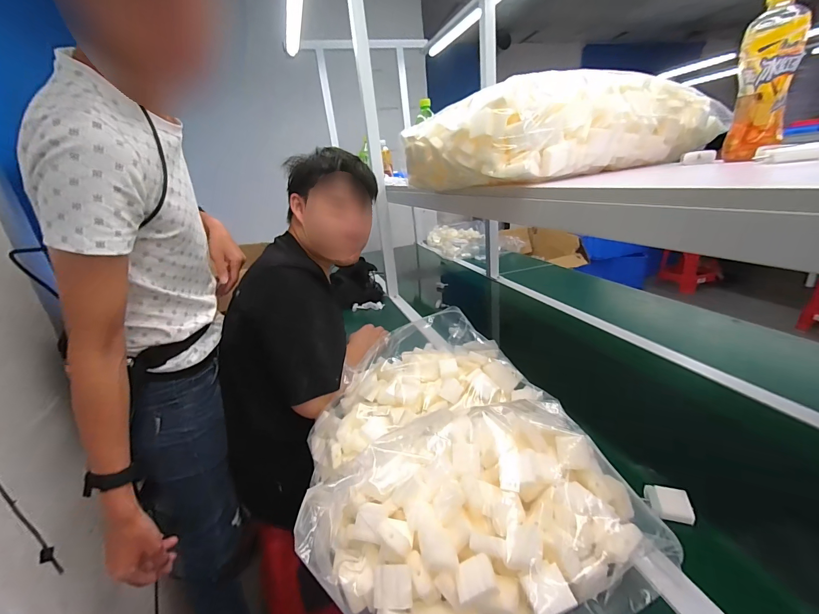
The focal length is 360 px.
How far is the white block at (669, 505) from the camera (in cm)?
48.1
